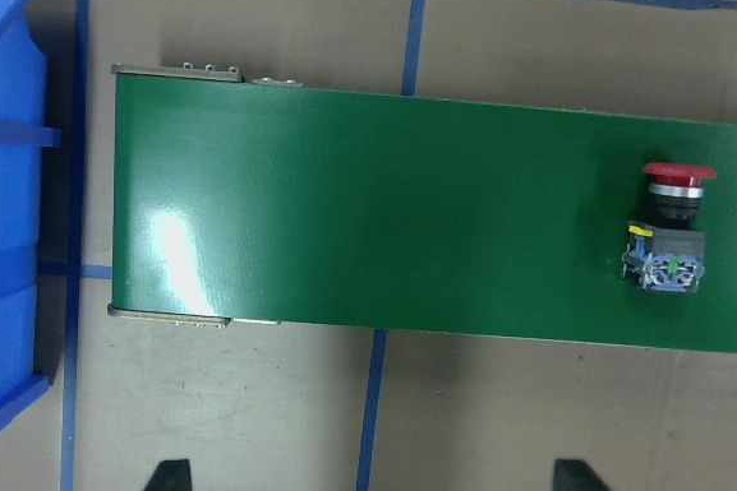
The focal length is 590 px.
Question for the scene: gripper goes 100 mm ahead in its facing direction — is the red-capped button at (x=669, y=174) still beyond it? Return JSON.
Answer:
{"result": true}
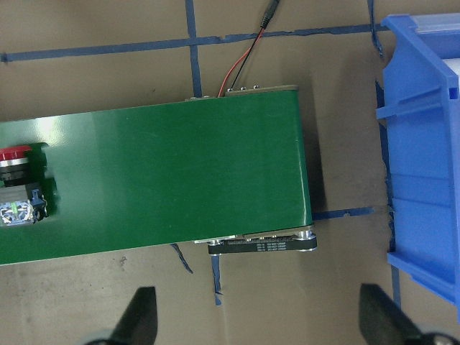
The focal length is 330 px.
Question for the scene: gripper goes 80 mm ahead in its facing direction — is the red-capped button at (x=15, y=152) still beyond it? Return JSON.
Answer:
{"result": true}
